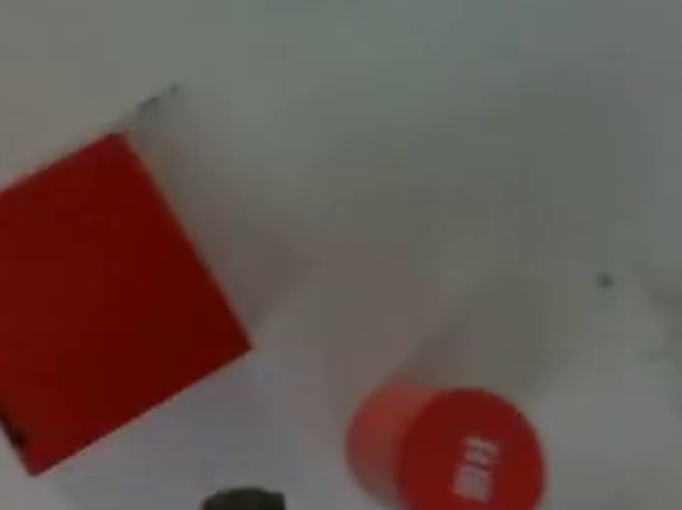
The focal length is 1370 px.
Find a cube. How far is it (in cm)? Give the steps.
Pixel: (71, 301)
Opposite edges: (9, 187), (144, 414)
Span in pixels = sqrt((144 - 9)^2 + (414 - 187)^2) = 264 px
True span ≈ 5.0 cm
Depth = focal length * true span / span in pixels = 1370 * 5.0 / 264 = 25.9 cm
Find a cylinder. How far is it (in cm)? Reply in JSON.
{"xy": [446, 463], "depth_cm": 25.5}
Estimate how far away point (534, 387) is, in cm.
32.2
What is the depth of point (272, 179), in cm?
31.8
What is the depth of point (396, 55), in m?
0.328
